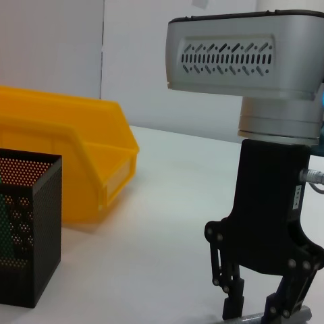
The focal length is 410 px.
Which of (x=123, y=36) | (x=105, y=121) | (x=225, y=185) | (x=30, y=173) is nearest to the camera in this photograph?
(x=30, y=173)

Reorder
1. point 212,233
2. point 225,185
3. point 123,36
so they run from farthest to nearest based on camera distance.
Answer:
point 123,36 > point 225,185 > point 212,233

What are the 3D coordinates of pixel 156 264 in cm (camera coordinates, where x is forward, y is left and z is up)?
(41.3, 0.5, -10.3)

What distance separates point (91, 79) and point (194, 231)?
50.3 cm

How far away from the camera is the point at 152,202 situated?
0.547 m

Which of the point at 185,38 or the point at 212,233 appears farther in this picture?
the point at 212,233

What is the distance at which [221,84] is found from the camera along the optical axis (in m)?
0.245

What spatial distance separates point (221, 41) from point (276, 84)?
0.042 meters

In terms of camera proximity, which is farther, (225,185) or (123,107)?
(123,107)

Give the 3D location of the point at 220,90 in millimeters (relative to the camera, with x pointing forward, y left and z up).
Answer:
(247, -35, 43)

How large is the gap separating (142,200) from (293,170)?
323 millimetres

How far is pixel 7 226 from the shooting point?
1.021 feet

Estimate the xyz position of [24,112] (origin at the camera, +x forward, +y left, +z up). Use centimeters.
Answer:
(57.0, 19.2, 6.9)

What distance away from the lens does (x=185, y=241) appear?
0.462 m

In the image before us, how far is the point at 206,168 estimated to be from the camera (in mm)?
695

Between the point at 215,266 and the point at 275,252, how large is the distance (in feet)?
0.211

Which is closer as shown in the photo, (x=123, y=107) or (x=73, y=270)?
(x=73, y=270)

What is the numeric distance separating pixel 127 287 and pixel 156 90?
1.937 feet

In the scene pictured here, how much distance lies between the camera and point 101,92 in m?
0.925

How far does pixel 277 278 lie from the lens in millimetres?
413

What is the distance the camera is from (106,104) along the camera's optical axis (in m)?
0.544

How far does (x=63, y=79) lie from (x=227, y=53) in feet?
1.872

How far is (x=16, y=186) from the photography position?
29.8 cm
